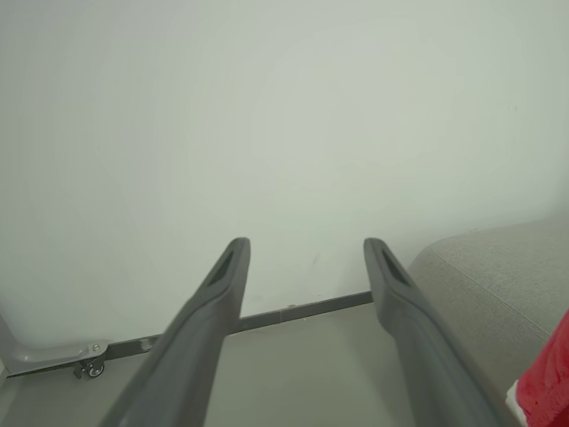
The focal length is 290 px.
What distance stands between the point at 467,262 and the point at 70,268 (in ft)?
2.82

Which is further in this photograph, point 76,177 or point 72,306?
point 72,306

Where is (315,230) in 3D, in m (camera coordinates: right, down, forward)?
(0.088, 0.047, 0.797)

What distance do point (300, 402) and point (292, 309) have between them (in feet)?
0.91

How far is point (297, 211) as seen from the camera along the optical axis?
0.76 meters

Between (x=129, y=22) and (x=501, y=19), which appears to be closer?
(x=129, y=22)

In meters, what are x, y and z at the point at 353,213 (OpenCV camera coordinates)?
(0.196, 0.000, 0.802)

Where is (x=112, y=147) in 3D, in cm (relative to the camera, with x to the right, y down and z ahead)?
(-35.2, -13.5, 62.5)

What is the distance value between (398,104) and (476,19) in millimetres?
276

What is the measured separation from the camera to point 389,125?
2.362 feet

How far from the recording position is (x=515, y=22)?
0.67 m

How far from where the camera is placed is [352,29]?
620mm

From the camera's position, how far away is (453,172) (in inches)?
32.04

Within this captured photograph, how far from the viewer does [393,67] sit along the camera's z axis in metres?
0.67

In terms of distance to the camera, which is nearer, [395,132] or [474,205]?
[395,132]

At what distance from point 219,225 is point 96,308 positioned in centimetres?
36.3

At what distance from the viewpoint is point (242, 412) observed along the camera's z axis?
626mm

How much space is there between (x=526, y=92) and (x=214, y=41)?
84.6 cm

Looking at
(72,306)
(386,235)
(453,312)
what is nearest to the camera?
(453,312)

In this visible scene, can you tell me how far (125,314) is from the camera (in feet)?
2.48

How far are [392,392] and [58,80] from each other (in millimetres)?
964

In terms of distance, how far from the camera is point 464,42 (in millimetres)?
670

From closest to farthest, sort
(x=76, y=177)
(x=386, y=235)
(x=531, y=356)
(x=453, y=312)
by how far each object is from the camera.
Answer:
(x=531, y=356) → (x=453, y=312) → (x=76, y=177) → (x=386, y=235)
